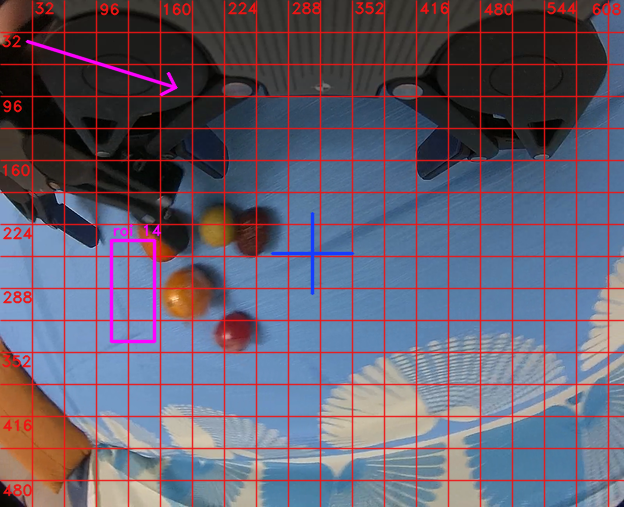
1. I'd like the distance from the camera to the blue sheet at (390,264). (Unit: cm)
The camera is 18.4 centimetres from the blue sheet at (390,264).
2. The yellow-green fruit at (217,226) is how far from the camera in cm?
17.1 centimetres from the camera.
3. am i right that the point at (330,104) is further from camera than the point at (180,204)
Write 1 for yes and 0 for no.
0
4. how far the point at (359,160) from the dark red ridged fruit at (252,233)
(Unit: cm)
~7.8 centimetres
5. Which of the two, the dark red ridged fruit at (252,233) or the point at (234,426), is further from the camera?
The point at (234,426) lies farther out.
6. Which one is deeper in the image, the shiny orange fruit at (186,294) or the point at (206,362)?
I think the point at (206,362).
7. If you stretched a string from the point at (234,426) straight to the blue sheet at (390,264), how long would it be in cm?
roughly 30.0 centimetres
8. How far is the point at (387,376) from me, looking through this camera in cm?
23.1 centimetres or so.
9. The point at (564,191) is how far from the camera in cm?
Its depth is about 14.3 centimetres.
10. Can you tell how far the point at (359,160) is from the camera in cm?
15.8 centimetres from the camera.
